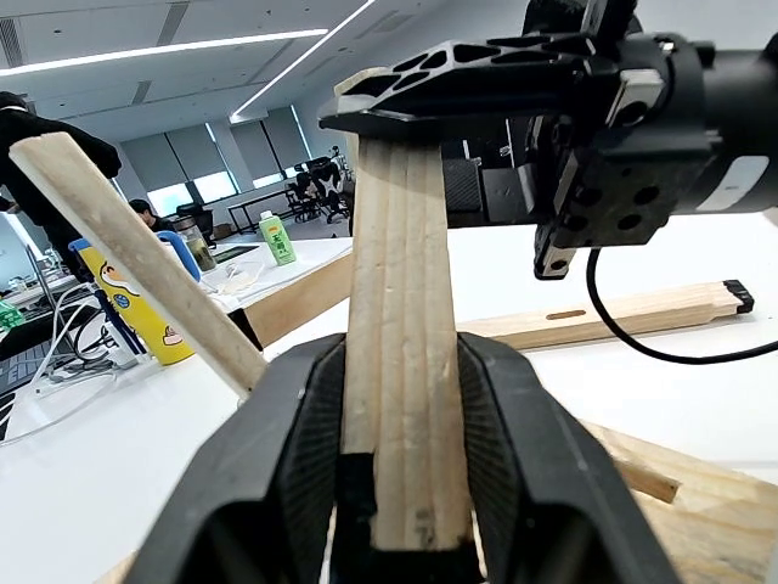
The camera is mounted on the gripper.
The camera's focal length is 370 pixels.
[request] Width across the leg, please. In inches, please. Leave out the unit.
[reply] 1.0
